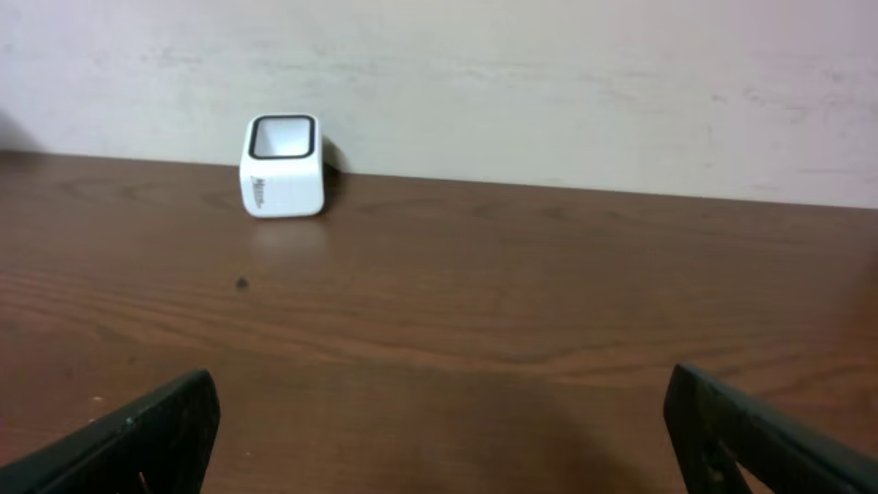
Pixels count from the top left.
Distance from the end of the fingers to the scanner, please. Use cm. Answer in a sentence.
It's 43 cm.
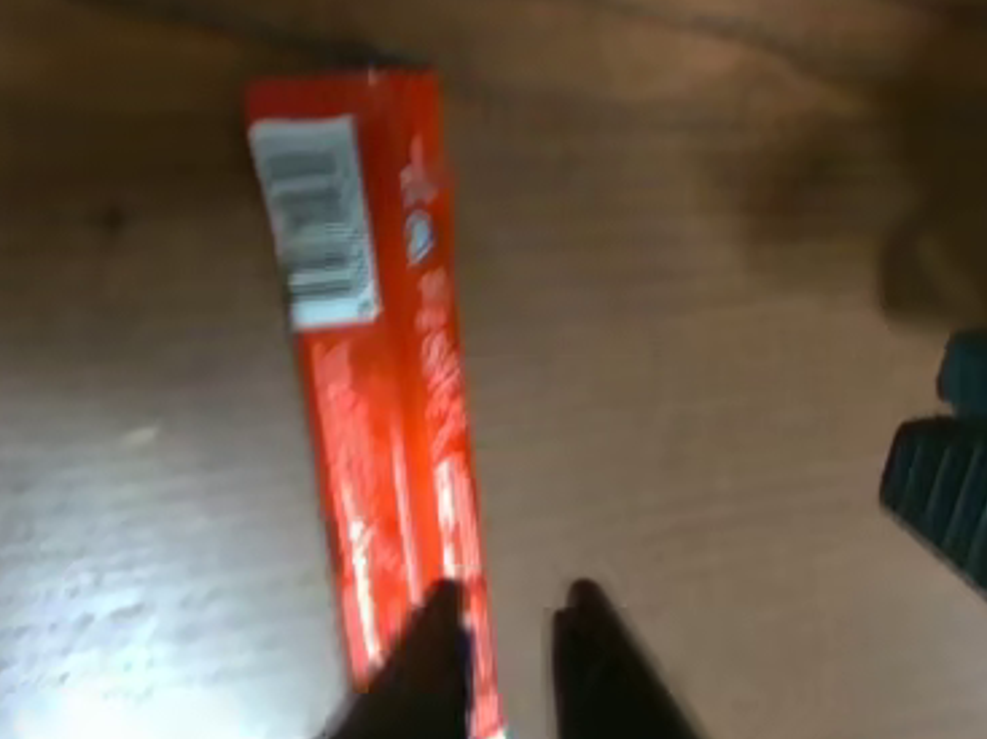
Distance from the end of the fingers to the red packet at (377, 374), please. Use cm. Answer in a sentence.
It's 6 cm.
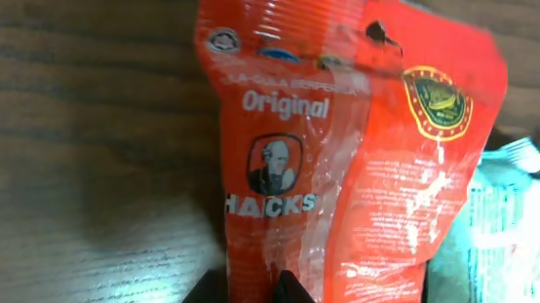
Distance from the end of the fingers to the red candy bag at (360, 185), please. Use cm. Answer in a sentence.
It's 5 cm.
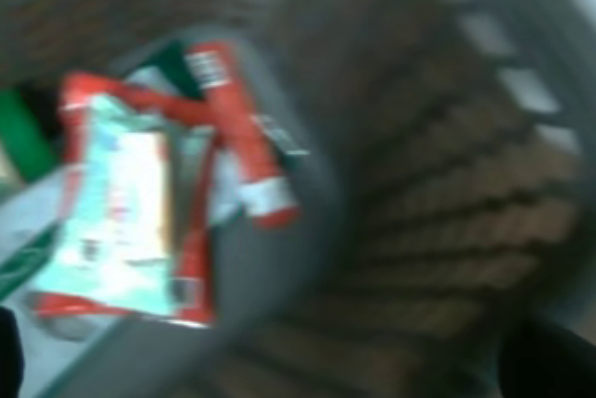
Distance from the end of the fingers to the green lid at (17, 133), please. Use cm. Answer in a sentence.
It's 31 cm.
